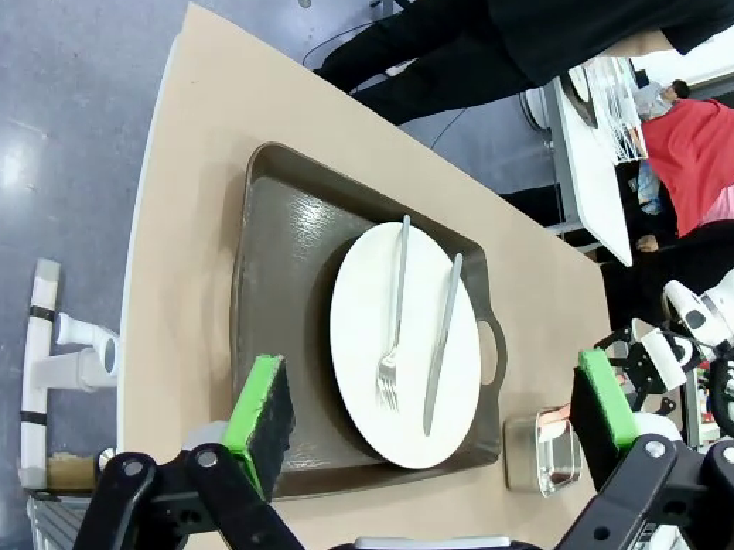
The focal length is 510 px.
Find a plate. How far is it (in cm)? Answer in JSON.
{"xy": [367, 276], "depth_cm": 48.8}
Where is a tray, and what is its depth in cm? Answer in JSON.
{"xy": [307, 212], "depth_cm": 47.0}
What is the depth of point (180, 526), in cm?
8.8
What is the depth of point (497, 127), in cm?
318.4
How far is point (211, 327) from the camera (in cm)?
35.6
